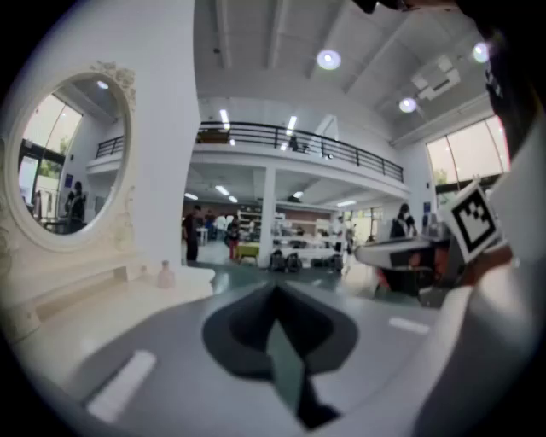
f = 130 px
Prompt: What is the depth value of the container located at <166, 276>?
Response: 0.4 m.

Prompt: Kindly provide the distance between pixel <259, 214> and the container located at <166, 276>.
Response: 5.8 m.

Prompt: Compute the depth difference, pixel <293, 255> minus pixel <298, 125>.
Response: -1.9 m.

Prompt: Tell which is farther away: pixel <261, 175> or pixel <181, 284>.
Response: Pixel <261, 175>.

